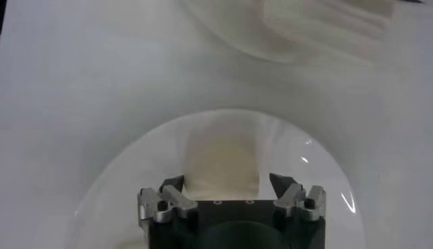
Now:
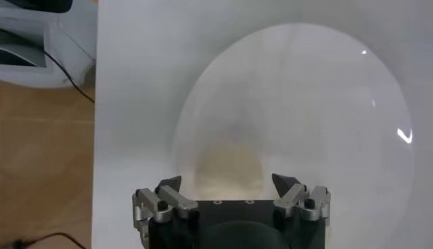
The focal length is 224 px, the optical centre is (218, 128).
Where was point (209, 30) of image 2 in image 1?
[132, 107]
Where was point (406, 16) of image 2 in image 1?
[357, 99]
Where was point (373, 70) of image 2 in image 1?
[318, 159]
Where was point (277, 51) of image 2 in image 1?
[206, 136]
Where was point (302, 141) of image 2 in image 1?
hidden
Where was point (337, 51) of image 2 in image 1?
[278, 137]
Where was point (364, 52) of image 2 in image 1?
[308, 140]
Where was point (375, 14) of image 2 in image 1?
[324, 95]
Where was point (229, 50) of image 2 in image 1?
[146, 137]
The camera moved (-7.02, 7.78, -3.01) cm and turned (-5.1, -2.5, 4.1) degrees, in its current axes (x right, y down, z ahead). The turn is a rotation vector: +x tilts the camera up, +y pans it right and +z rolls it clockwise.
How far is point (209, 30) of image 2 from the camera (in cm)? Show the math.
Match in image 1: (132, 107)
Lens distortion: small
With the camera's turn undone = (132, 107) rotated by (5.1, 2.5, -4.1) degrees = (140, 93)
Parallax in x = 140 - 209 = -69 px
Pixels from centre = 140 - 218 = -78 px
Depth = (focal length * move right - pixels from centre * move ahead) / parallax = (224 * (-7.02) - (-78) * (-3.01)) / (-69) = (-1572.48 - 234.78) / (-69) = -1807.26 / (-69) = 26.2 cm
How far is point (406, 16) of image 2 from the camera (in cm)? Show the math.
Match in image 1: (357, 99)
Lens distortion: small
With the camera's turn undone = (357, 99) rotated by (5.1, 2.5, -4.1) degrees = (370, 67)
Parallax in y = 67 - 16 = 51 px
Pixels from centre = 67 - 128 = -61 px
Depth = (focal length * move down - pixels from centre * move ahead) / parallax = (224 * 7.78 - (-61) * (-3.01)) / 51 = (1742.72 - 183.61) / 51 = 1559.11 / 51 = 30.6 cm
